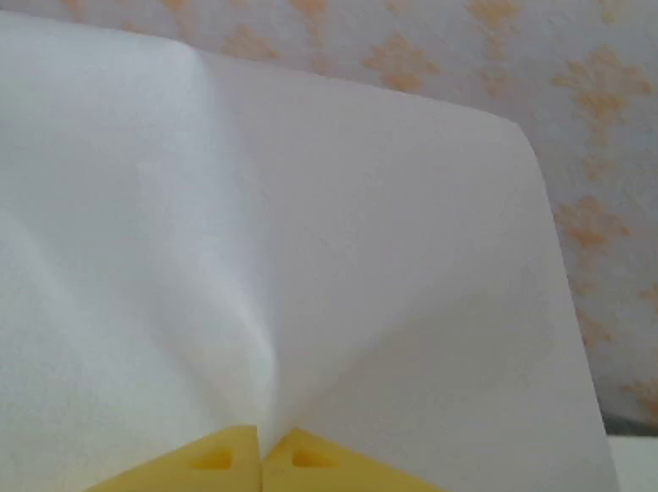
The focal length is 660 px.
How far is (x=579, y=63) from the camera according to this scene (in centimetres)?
44.2

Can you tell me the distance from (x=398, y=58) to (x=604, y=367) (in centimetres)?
34.0

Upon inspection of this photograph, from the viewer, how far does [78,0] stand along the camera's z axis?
0.629 metres

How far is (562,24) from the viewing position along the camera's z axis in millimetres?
429

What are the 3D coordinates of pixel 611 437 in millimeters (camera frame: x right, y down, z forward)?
(241, 164, 602)

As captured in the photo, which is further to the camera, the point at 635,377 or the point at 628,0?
the point at 635,377

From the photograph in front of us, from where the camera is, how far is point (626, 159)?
47.4cm

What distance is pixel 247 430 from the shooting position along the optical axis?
0.087 m

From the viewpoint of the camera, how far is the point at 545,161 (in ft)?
1.659

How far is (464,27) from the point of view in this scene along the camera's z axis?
462 mm

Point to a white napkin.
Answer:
(139,264)

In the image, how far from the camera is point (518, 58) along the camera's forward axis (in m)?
0.459

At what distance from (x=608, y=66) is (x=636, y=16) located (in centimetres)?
3.8

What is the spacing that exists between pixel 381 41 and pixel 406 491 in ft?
1.524

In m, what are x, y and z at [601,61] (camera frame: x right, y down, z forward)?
(0.174, -0.119, 0.435)

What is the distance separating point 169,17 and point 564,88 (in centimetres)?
34.6
